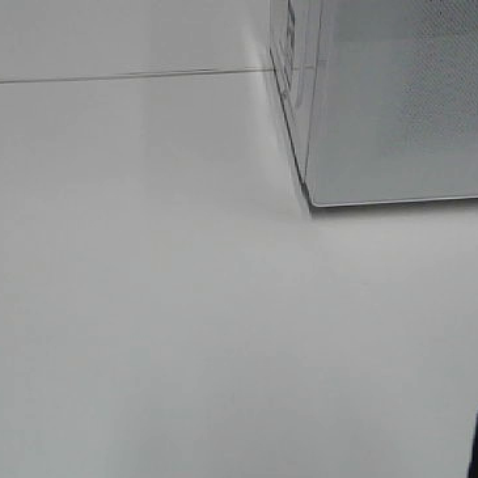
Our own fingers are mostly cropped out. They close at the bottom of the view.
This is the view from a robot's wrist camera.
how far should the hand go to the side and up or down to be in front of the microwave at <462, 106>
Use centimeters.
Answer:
17.9 right, 2.9 up
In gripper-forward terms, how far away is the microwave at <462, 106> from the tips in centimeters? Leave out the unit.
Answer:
35.9
